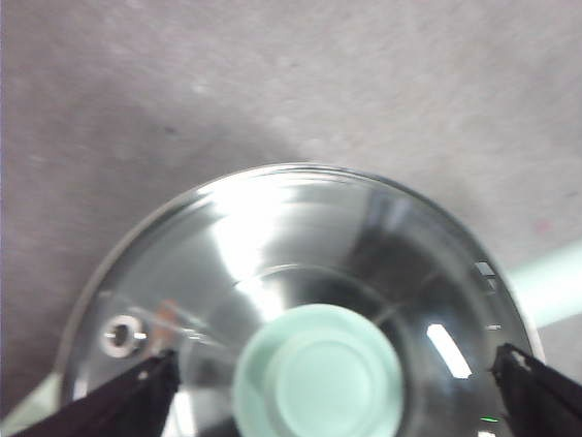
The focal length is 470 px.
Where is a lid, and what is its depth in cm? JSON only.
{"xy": [335, 315], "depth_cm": 12.8}
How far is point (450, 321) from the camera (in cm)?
18.0
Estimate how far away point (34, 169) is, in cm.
30.6
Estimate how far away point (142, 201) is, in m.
0.310
